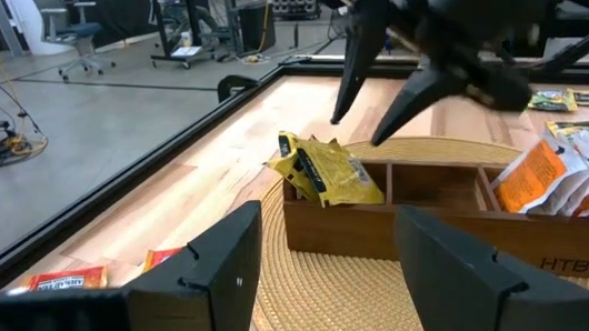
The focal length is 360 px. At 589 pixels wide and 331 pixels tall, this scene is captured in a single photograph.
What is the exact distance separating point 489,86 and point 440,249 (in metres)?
0.22

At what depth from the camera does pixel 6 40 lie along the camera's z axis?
4.58 metres

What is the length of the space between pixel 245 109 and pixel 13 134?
3100 mm

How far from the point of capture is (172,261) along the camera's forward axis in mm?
69

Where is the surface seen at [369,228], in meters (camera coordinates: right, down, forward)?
(0.056, 0.047, 0.269)

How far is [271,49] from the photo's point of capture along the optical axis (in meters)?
4.31

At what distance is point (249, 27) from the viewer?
4.14 metres

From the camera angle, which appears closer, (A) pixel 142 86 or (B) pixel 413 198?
(B) pixel 413 198

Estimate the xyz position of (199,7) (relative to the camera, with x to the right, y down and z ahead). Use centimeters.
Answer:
(-115.2, -192.3, 431.2)

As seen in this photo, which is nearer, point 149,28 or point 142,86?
point 142,86

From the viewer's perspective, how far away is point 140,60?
4.66 metres

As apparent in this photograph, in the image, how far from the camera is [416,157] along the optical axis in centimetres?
42.3

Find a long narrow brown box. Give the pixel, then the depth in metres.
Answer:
(502, 238), 0.247 metres

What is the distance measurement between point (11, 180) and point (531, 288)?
9.266 feet

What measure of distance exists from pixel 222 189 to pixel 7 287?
188mm

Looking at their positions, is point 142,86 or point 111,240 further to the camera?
point 142,86

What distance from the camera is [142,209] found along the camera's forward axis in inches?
13.98

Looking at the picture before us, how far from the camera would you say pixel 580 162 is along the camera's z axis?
9.22 inches
